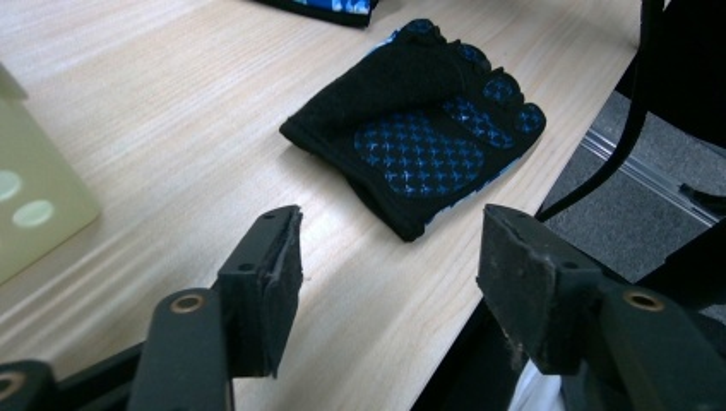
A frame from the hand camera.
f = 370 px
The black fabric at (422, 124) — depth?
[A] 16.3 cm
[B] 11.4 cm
A
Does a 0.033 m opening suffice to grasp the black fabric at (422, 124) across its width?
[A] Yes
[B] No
B
